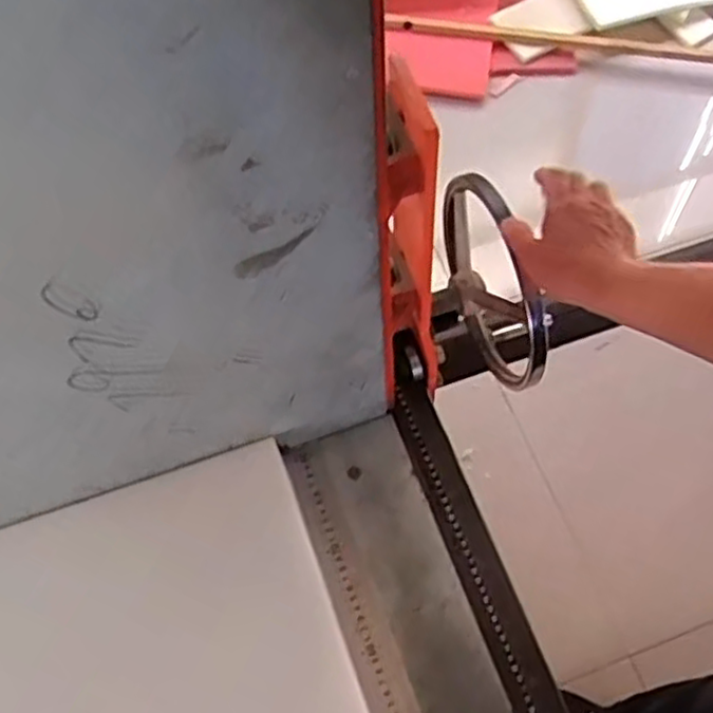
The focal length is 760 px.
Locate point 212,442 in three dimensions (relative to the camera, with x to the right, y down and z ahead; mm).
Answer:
(-130, 81, 704)

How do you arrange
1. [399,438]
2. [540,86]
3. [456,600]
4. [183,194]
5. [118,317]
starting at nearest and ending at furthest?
[183,194]
[118,317]
[456,600]
[399,438]
[540,86]

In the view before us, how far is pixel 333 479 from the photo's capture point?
0.752 metres

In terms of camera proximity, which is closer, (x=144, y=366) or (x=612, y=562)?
(x=144, y=366)

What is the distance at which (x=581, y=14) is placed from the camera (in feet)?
6.722

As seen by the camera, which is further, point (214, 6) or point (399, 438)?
point (399, 438)

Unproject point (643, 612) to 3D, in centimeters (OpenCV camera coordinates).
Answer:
(55.9, 49.9, 139.2)

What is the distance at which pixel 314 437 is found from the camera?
770mm

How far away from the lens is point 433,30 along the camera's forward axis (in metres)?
2.001

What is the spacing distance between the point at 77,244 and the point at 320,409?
1.022 ft

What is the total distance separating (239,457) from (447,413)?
2.820 ft

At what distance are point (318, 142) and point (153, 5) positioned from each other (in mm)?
116

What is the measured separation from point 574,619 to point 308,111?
1.279 meters

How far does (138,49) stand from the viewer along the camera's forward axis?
35.1 centimetres

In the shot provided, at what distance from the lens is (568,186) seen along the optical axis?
67.6 centimetres

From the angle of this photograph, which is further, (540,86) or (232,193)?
(540,86)

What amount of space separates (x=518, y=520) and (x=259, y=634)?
0.899 meters

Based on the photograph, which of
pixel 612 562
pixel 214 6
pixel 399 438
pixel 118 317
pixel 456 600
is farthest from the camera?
pixel 612 562

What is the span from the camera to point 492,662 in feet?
2.159

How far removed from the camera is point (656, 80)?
6.465 feet

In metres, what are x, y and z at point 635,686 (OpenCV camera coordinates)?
(0.491, 0.582, 1.250)

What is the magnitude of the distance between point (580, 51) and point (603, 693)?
1.548m

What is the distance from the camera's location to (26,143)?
1.233ft
